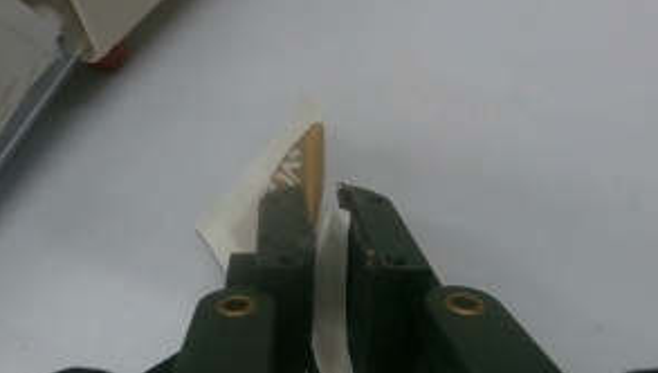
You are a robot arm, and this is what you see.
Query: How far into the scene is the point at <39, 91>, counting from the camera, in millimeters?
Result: Somewhere near 140 mm.
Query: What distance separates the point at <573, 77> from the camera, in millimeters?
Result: That's 176 mm.
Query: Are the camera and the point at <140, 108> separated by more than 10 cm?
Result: Yes.
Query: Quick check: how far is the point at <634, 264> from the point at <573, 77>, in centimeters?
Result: Around 7.0 cm, point to point.
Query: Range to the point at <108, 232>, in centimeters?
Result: About 13.8 cm.
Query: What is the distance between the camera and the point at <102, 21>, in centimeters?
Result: 15.0 cm.
